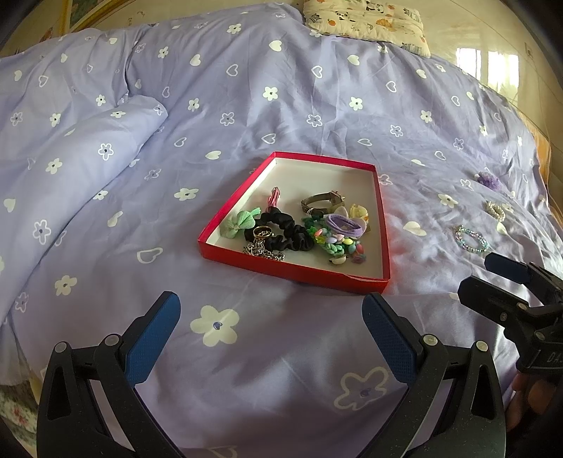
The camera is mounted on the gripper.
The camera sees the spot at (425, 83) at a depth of 43 centimeters.
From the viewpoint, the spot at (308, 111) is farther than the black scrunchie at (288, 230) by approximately 25 centimeters.
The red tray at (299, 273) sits 21 centimeters from the camera.
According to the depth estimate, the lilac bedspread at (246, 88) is 50 centimeters from the camera.
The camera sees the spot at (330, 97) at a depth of 49 centimeters.
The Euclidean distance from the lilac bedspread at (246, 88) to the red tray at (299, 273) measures 53 centimeters.
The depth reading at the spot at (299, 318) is 18 centimeters.
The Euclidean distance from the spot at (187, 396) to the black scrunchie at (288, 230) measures 21 centimeters.
